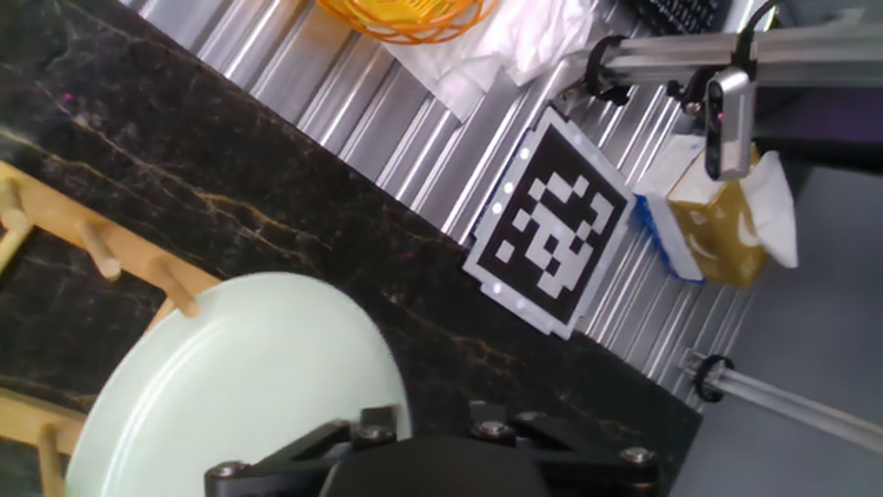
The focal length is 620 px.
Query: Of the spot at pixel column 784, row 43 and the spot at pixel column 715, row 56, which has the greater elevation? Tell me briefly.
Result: The spot at pixel column 784, row 43 is higher.
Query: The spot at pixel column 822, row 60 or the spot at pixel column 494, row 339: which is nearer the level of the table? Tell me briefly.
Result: The spot at pixel column 494, row 339 is lower.
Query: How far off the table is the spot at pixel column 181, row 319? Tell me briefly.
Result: Its height is 7.9 cm.
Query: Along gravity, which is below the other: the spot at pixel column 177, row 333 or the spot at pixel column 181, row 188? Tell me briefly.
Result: The spot at pixel column 181, row 188 is lower.
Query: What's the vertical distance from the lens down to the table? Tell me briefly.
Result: The camera is at 42.4 cm.
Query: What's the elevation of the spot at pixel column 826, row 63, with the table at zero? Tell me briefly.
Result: Its height is 23.1 cm.
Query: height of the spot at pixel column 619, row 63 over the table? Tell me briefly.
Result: It's 5.7 cm up.
